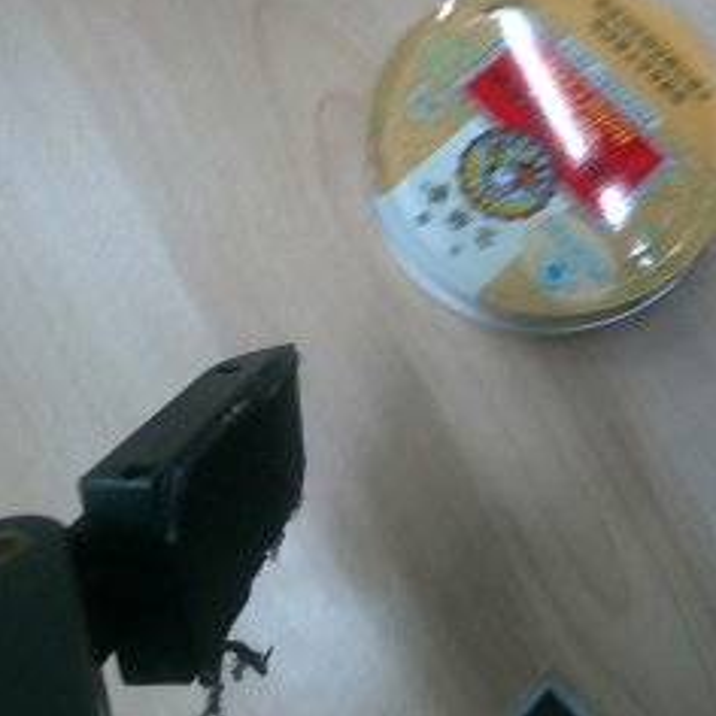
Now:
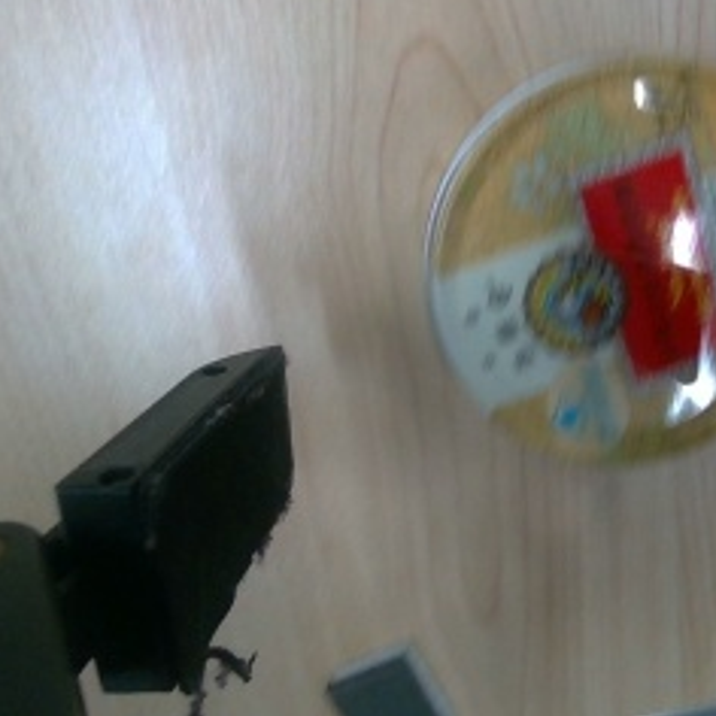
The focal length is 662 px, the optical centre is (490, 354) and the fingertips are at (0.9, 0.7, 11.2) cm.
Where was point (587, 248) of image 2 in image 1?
[493, 129]
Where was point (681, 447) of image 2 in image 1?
[677, 259]
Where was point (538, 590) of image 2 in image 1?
[663, 549]
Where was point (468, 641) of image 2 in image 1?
[619, 649]
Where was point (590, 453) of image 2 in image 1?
[592, 297]
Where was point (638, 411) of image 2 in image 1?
[616, 243]
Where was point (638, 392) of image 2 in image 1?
[606, 227]
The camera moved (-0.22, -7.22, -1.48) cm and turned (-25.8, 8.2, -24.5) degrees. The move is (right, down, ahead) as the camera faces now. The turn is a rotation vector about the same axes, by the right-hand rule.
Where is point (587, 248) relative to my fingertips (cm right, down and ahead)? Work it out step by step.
Match in image 1: (493, 129)
Lens distortion: small
Corrected for the turn = (493, 129) rotated by (25.8, -8.2, 24.5) degrees = (586, -277)
Disparity in y = -277 - 248 = -525 px
Pixels from centre = -277 - 354 = -631 px
Depth = (focal length * move down - pixels from centre * move ahead) / disparity = (662 * (-7.22) - (-631) * (-1.48)) / (-525) = (-4779.64 - 933.88) / (-525) = -5713.52 / (-525) = 10.9 cm
Right of the camera = (x - centre x) * depth / focal length = (587 - 490) * 10.9 / 662 = 1.6 cm
Down from the camera = (y - centre y) * depth / focal length = (248 - 354) * 10.9 / 662 = -1.7 cm
Offset = (right, down, depth) - fingertips = (1.6, -1.7, 10.9) - (0.9, 0.7, 11.2) = (0.7, -2.4, -0.3) cm
Between the fingers? no
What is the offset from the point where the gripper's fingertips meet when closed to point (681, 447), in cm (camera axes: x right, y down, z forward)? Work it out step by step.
Match in image 1: (677, 259)
Lens distortion: small
Corrected for the turn = (677, 259) rotated by (25.8, -8.2, 24.5) degrees = (693, 14)
Disparity in y = 14 - 447 = -433 px
Pixels from centre = 14 - 354 = -340 px
Depth = (focal length * move down - pixels from centre * move ahead) / disparity = (662 * (-7.22) - (-340) * (-1.48)) / (-433) = (-4779.64 - 503.2) / (-433) = -5282.84 / (-433) = 12.2 cm
Right of the camera = (x - centre x) * depth / focal length = (681 - 490) * 12.2 / 662 = 3.5 cm
Down from the camera = (y - centre y) * depth / focal length = (447 - 354) * 12.2 / 662 = 1.7 cm
Offset = (right, down, depth) - fingertips = (3.5, 1.7, 12.2) - (0.9, 0.7, 11.2) = (2.6, 1.0, 1.0) cm
Between the fingers? maybe
